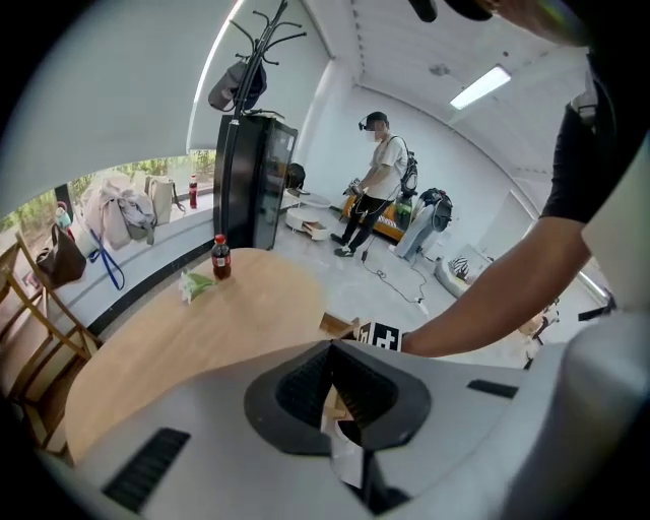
Question: Estimate the camera's range to the point at <350, 240>. Give it in m. Answer in a sentence.
Answer: Along the camera's viewing axis, the point at <350, 240> is 2.09 m out.

Question: If I drew a straight line from the point at <362, 288> to the point at <349, 251>, how long would it be? Give it in m. Answer in a sentence.
Answer: The segment joining the point at <362, 288> and the point at <349, 251> has a length of 0.54 m.

Question: Give a pixel on the tall black cabinet, and its distance along the optical axis in m.
Answer: <249, 183>, 0.87 m

